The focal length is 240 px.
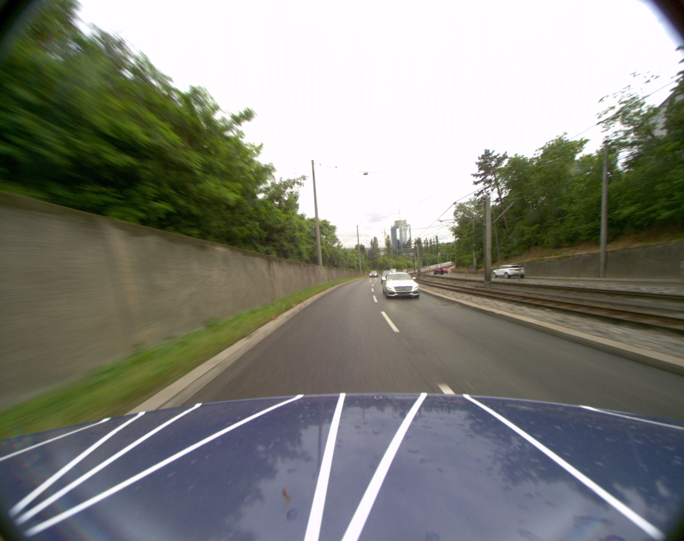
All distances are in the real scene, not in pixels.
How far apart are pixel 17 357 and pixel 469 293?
52.6 feet

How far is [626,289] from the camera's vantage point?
11660 millimetres

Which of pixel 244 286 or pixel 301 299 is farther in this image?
pixel 301 299

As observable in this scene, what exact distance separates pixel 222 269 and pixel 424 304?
833 cm

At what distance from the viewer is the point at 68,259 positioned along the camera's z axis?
3274 mm

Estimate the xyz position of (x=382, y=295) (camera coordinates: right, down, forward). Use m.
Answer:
(2.47, 1.43, 15.29)

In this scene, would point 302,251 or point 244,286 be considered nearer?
point 244,286

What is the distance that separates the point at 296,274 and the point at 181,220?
7.91 m

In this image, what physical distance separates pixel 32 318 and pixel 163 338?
6.38 ft

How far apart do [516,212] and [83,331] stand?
51010 millimetres

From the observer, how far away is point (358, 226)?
55374 mm

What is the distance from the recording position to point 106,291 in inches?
146

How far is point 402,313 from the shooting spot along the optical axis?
8.99 m

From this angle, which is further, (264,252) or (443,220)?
(443,220)

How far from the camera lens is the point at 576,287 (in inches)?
553

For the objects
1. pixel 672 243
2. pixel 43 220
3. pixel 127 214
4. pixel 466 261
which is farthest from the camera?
pixel 466 261

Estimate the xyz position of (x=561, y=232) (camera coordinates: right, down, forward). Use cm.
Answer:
(2505, -464, 2756)

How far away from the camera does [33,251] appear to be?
292cm

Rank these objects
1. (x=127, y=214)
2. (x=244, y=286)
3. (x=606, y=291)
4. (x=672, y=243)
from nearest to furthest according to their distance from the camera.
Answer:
(x=127, y=214), (x=244, y=286), (x=606, y=291), (x=672, y=243)

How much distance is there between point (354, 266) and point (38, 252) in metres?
49.6

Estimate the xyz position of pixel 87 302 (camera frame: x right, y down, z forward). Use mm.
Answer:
(-3653, 421, 3435)

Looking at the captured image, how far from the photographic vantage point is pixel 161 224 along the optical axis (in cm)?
745

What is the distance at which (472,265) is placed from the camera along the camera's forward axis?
50.0 metres
